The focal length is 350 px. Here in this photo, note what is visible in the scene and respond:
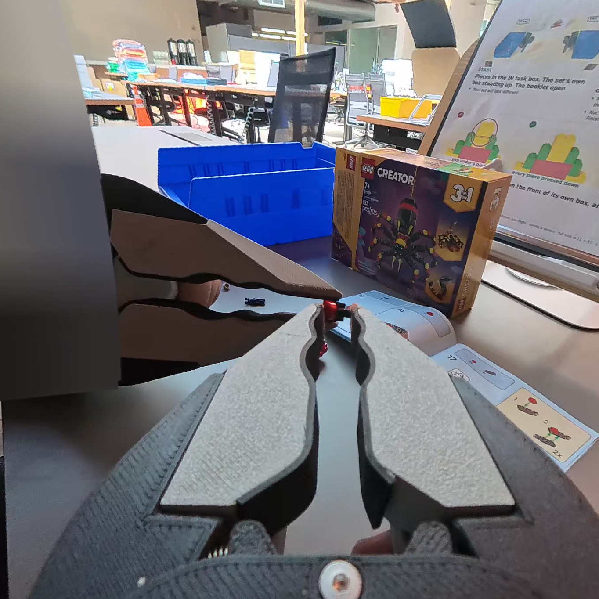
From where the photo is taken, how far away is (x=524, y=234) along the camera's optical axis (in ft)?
1.156

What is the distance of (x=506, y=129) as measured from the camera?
388 mm

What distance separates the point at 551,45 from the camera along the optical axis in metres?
0.367

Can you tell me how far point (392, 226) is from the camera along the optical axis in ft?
1.304

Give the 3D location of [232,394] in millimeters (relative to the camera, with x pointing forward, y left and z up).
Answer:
(89, 16, -24)

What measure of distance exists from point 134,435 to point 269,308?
0.186 metres

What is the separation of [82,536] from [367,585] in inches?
1.87

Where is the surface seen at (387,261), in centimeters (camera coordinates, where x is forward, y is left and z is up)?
(41.9, -10.7, 4.3)

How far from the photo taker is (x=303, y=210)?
0.534m

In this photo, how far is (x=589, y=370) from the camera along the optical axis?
0.291 m

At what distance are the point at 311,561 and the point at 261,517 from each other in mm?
18

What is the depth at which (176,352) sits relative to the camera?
0.162 m

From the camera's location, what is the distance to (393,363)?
96 millimetres

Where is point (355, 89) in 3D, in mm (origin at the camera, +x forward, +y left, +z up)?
(5105, -809, 2801)

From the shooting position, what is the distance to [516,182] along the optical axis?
370 millimetres
